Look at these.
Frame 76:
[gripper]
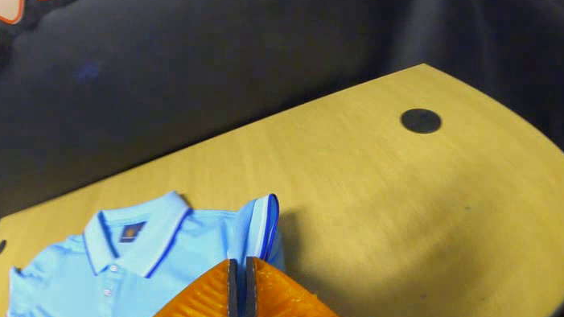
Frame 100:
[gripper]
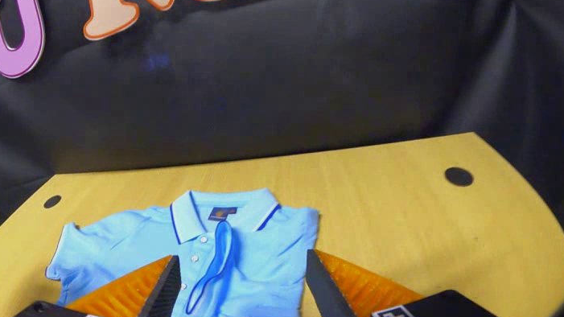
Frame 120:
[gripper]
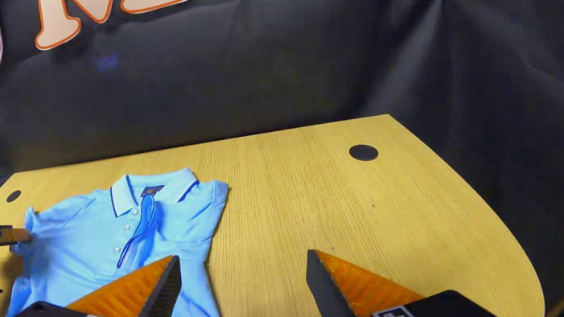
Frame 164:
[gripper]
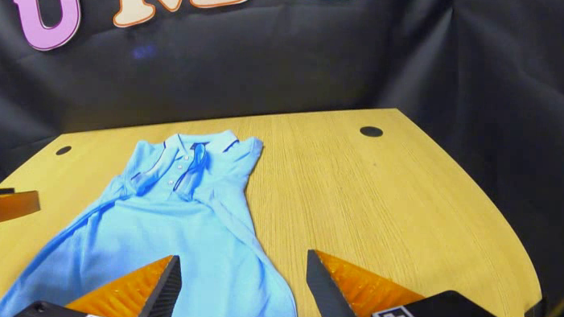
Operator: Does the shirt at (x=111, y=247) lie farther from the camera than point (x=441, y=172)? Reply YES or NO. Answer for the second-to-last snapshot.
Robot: NO
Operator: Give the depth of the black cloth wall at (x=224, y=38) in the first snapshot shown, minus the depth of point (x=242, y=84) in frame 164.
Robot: -332 mm
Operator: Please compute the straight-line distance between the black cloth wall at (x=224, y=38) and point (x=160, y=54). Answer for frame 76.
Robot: around 88 mm
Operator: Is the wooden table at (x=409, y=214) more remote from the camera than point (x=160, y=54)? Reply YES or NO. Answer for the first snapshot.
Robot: NO
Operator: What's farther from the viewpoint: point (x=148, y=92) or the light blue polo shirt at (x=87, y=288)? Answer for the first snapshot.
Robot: point (x=148, y=92)
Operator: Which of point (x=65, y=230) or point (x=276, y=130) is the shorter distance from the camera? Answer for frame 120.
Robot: point (x=65, y=230)
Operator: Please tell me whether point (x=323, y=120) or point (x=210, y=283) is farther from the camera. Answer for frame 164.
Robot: point (x=323, y=120)
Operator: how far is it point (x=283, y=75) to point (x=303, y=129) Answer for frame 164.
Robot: around 171 mm
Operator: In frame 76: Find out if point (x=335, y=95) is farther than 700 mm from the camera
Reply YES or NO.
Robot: NO
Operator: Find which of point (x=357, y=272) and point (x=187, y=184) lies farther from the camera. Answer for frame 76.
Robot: point (x=187, y=184)
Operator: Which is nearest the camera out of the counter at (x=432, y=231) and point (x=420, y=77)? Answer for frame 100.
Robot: the counter at (x=432, y=231)
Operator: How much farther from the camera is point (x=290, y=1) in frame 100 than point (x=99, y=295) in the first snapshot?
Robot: 144 mm
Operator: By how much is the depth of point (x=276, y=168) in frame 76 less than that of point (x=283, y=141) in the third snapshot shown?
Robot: 218 mm
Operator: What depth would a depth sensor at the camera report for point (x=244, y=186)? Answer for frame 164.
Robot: around 410 mm
